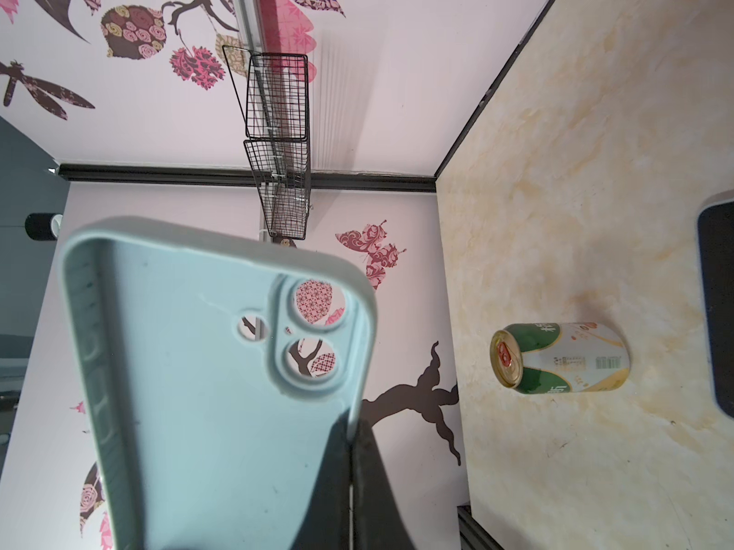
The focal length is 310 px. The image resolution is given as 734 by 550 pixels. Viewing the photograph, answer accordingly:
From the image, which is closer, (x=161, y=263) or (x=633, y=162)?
(x=161, y=263)

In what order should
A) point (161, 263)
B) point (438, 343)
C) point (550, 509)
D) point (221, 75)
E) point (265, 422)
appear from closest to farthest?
point (161, 263) < point (265, 422) < point (550, 509) < point (221, 75) < point (438, 343)

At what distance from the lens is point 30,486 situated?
0.594 meters

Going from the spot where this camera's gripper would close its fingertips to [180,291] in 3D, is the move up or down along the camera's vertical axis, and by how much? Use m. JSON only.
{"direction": "up", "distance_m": 0.042}

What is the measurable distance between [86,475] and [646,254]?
0.974 meters

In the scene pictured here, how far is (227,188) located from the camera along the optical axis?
2.624 ft

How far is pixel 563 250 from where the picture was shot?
0.401 meters

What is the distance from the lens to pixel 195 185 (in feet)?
2.586

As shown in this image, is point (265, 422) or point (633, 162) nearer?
point (265, 422)

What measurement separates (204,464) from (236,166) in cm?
79.3

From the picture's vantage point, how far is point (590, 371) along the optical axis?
1.015 feet

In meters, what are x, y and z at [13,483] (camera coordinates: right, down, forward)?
(-0.703, 0.388, 0.591)

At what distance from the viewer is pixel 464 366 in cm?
67.1

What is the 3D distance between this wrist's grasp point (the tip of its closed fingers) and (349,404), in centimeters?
1.4

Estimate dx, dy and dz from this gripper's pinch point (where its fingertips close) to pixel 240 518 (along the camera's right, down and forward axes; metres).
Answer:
(-0.041, 0.038, 0.020)

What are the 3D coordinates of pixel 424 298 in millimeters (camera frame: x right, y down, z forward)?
(144, 55, 812)

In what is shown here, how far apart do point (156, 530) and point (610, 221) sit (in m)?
0.429

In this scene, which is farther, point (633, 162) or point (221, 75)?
point (221, 75)

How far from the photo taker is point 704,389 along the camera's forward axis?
0.871ft

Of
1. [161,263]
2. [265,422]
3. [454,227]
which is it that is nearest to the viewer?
[161,263]

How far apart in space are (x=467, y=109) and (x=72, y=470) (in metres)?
1.068

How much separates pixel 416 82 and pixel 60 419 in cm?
97.0

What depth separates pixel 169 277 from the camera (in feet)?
0.250

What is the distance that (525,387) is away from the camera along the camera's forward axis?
1.028 feet

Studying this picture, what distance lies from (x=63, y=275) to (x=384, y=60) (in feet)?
1.934

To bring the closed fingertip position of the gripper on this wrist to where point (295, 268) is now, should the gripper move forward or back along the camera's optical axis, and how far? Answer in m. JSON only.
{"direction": "back", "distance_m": 0.027}

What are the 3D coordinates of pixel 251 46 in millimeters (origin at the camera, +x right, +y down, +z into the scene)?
(-178, -328, 450)
